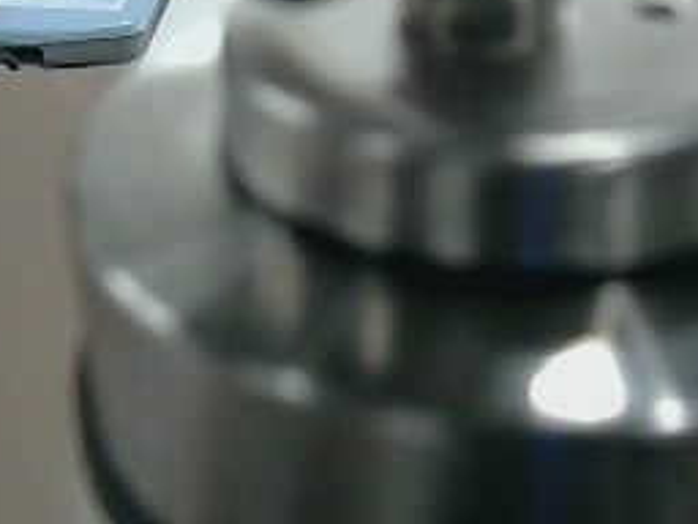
The camera sees pixel (325,443) at a depth of 15.9 cm.
A straight line from pixel (4,208) to pixel (325,443) would be 38.1 cm long.
The depth of pixel (625,438) is 15.7 cm.
The distance from the camera to pixel (306,96) is 16.8 cm.
The camera is separated from pixel (4,208) by 51.2 cm.
Measured point to point, pixel (625,438) and pixel (353,397) are 3.4 cm apart.
Relative to the camera, pixel (519,285) sits at a depth of 16.6 cm.
Along the camera's viewing axis, pixel (353,397) is 15.7 cm out.
